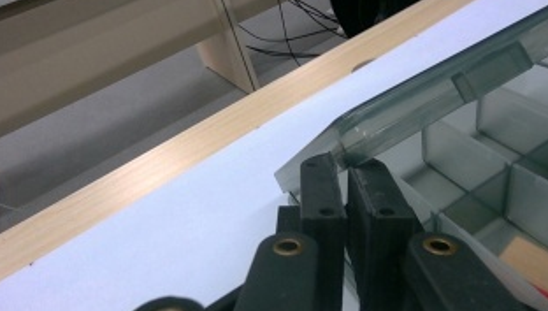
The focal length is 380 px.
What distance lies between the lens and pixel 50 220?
1.198 feet

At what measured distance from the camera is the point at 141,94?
2.206 m

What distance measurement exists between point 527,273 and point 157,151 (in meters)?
0.342

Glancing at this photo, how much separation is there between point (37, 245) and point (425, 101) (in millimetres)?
356

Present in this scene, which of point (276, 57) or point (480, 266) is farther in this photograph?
point (276, 57)

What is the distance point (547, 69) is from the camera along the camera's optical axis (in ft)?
0.757

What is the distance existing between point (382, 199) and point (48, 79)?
5.167ft

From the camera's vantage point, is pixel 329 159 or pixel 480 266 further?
pixel 329 159

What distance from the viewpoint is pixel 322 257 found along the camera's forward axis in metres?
0.078

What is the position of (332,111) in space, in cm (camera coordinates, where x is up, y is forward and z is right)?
(3.8, 33.1, 5.2)

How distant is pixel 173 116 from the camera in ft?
6.197

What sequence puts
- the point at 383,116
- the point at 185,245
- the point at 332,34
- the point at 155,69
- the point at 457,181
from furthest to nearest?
the point at 155,69 > the point at 332,34 > the point at 185,245 > the point at 457,181 > the point at 383,116

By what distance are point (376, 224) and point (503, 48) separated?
6.2cm

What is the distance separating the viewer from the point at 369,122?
0.336 ft

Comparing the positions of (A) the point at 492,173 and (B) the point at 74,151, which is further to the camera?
(B) the point at 74,151

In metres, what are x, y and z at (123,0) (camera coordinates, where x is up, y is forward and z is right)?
(0.549, 1.409, -0.529)

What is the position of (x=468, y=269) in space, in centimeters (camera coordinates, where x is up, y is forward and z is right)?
(-1.9, 6.0, 3.2)

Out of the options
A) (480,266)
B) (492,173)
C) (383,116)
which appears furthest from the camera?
(492,173)

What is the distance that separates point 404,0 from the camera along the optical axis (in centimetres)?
132.4

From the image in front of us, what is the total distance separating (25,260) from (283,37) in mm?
2036

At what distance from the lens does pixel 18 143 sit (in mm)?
2116

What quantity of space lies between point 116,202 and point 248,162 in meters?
0.135

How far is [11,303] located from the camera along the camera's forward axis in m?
0.268
